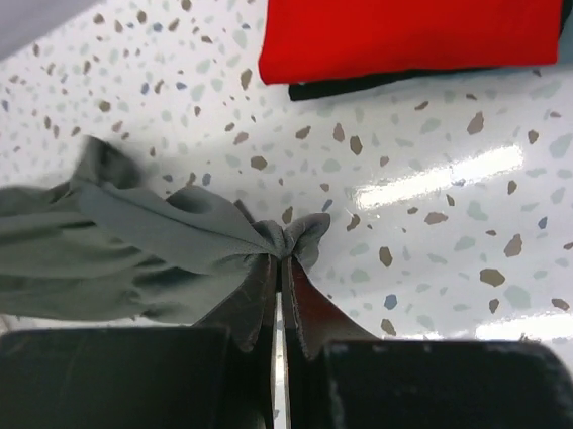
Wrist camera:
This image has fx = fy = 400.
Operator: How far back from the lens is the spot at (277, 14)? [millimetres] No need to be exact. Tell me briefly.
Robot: 361 mm, roughly.
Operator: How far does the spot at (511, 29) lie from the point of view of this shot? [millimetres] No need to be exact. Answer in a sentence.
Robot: It's 292 mm away.
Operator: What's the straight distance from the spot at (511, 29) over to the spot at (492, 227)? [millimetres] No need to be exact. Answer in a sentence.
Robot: It's about 170 mm.
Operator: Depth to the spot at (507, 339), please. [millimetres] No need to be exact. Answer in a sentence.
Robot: It's 33 mm away.
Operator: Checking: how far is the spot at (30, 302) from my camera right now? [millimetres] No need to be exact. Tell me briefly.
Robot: Roughly 475 mm from the viewpoint.
